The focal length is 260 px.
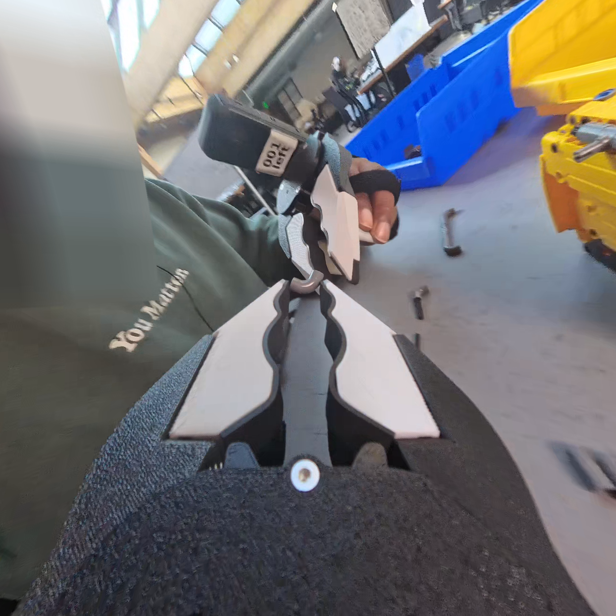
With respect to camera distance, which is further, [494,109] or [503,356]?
[494,109]

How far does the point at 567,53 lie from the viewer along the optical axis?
0.295 m

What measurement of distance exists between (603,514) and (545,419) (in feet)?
0.132

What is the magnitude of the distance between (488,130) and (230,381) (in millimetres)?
492

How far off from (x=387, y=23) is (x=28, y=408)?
8.212ft

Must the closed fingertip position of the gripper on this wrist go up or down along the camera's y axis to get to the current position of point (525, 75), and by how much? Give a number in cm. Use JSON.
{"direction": "up", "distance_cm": 25.8}

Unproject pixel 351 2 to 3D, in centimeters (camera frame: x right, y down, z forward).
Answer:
(27.4, -190.9, 161.4)

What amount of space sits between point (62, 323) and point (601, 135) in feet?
1.117

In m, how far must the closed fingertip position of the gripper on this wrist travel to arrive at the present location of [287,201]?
0.124

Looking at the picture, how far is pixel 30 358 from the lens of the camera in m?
0.188

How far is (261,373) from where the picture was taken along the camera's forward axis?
7.9cm

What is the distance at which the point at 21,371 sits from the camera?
184mm

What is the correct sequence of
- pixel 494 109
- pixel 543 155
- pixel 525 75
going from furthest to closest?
pixel 494 109, pixel 525 75, pixel 543 155

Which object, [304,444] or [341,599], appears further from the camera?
[304,444]

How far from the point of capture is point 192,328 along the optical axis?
27.3 centimetres

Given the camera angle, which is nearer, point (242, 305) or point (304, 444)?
point (304, 444)

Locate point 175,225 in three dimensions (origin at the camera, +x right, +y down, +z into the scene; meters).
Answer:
(-0.176, -0.109, 0.342)

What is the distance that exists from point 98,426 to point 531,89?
0.535 meters

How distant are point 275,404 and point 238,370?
0.017 meters

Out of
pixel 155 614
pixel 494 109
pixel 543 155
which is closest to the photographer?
pixel 155 614

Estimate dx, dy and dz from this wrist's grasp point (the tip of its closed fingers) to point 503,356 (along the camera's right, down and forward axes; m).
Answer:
(0.128, 0.046, 0.017)

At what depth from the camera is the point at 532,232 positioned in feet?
0.727

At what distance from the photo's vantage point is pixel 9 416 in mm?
173

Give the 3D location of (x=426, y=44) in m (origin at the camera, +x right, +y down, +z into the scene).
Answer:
(0.975, -2.171, 2.132)

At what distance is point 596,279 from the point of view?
0.166 meters

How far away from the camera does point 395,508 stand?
1.85 inches

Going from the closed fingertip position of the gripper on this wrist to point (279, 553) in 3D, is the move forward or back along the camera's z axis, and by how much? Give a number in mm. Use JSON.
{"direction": "back", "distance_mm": 111}
